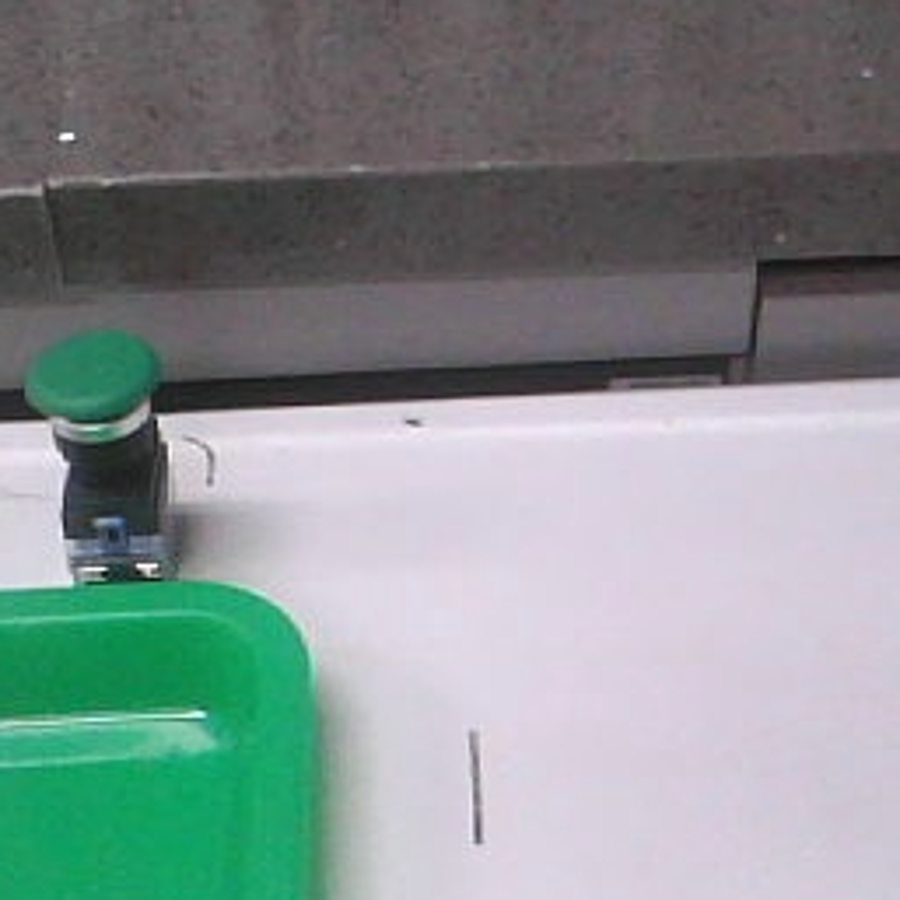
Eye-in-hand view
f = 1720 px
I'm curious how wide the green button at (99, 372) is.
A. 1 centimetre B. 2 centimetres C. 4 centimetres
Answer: C
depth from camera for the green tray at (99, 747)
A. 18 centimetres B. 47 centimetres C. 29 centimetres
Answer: B
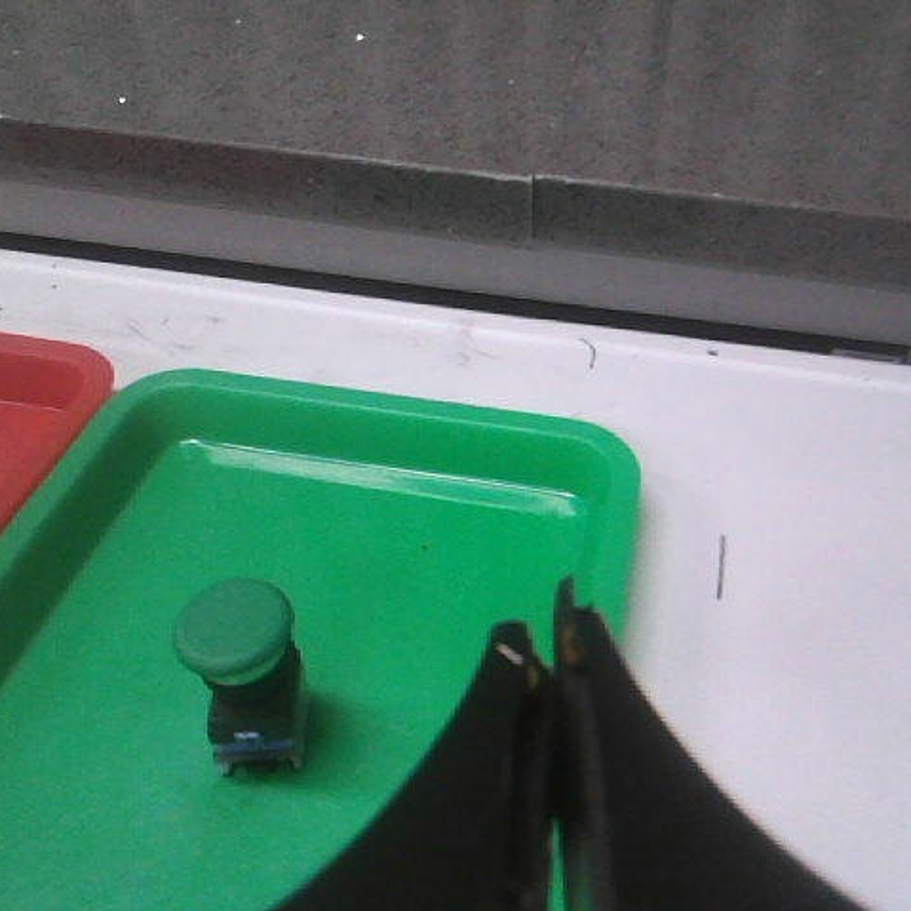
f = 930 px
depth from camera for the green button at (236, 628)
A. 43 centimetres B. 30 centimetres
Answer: B
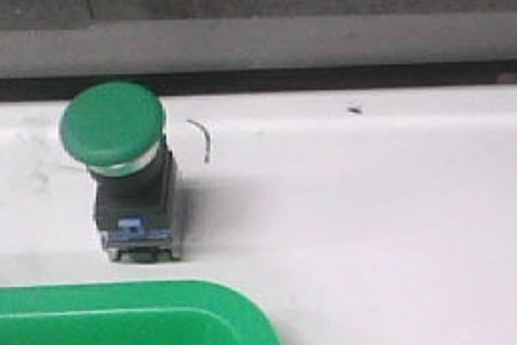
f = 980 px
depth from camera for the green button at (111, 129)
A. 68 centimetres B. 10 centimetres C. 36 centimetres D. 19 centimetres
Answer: C
